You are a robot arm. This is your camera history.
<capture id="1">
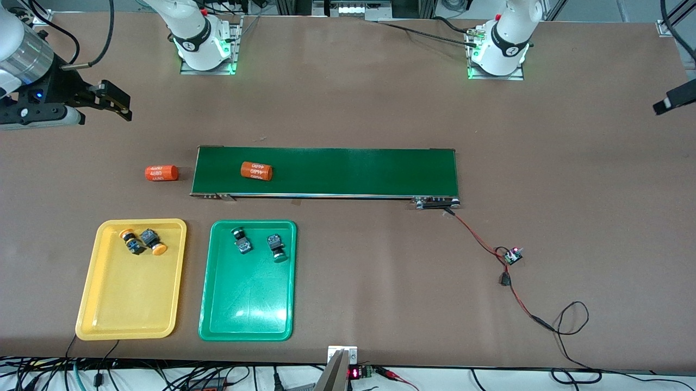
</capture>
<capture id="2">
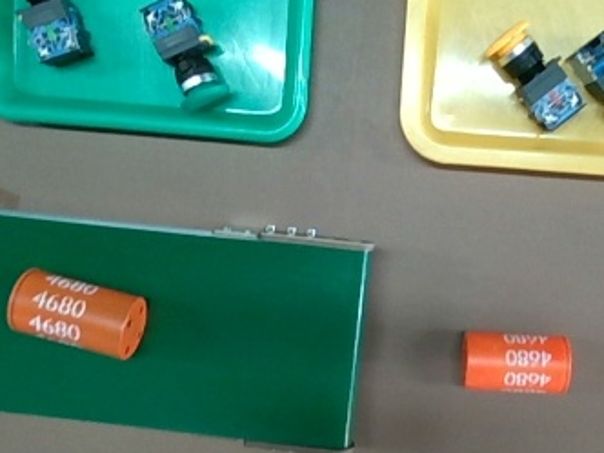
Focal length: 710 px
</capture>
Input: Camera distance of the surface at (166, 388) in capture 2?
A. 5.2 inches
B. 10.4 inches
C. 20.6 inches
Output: C
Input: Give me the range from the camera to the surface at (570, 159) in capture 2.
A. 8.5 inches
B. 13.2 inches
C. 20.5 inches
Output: C
